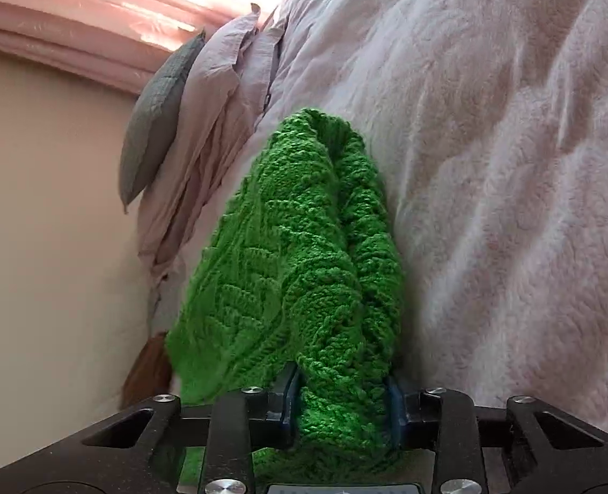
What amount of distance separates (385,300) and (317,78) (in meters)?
0.432

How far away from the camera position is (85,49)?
1812 millimetres

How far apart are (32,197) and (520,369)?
6.254 feet

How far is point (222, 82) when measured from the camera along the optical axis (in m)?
0.759

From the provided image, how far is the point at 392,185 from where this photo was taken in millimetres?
218

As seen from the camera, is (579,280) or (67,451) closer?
(67,451)

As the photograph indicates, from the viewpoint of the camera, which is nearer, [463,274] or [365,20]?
[463,274]

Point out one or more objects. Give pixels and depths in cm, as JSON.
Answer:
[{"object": "grey cushion", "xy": [156, 116], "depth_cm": 86.4}, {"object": "fluffy pink bed cover", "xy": [585, 175], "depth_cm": 11.2}]

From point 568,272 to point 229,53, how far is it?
887mm

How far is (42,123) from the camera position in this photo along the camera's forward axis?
5.638ft

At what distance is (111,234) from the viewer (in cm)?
156.1

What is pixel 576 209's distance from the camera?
11.3cm

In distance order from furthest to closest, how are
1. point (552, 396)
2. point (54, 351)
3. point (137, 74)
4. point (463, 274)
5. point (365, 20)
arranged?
point (137, 74) > point (54, 351) > point (365, 20) > point (463, 274) > point (552, 396)

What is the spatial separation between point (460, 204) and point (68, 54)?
2467 mm

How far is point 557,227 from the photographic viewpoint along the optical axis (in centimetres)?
12.0

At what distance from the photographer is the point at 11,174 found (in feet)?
4.901

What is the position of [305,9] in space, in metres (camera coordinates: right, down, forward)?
(-0.010, -0.526, 0.775)

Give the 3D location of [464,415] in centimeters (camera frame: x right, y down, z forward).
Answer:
(3.6, 3.8, 7.9)
